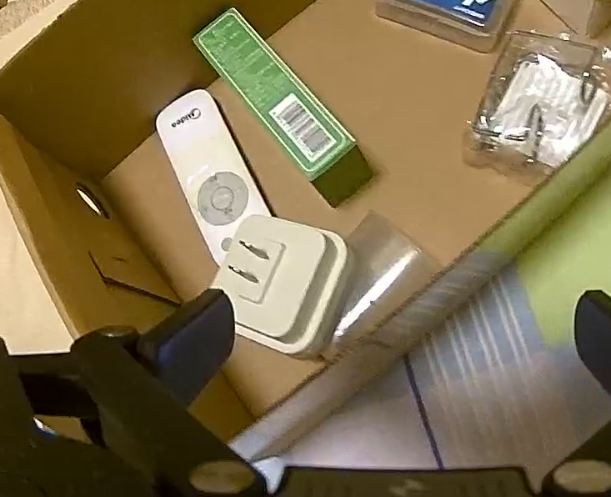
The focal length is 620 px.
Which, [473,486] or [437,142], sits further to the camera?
[437,142]

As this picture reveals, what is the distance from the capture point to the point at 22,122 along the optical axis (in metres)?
0.312

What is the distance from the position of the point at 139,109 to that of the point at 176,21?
6.6 cm

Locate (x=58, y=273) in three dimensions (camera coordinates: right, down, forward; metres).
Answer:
(-0.105, 0.014, 0.252)

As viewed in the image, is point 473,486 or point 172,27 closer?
point 473,486

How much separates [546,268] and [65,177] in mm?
275

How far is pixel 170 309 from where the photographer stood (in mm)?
344

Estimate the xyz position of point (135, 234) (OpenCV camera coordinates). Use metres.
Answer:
(-0.109, -0.006, 0.388)

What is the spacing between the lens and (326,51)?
380 millimetres

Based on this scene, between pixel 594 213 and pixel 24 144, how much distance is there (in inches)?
12.20

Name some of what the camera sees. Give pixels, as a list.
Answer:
- clear roll (377, 283)

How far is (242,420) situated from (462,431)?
113 millimetres

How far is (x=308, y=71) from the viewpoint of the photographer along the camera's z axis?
38.1cm

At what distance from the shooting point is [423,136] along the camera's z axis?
353 millimetres

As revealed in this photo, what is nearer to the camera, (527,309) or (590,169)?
(590,169)

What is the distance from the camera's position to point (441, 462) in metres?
0.311

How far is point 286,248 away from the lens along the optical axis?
0.302m

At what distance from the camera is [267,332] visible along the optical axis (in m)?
0.291
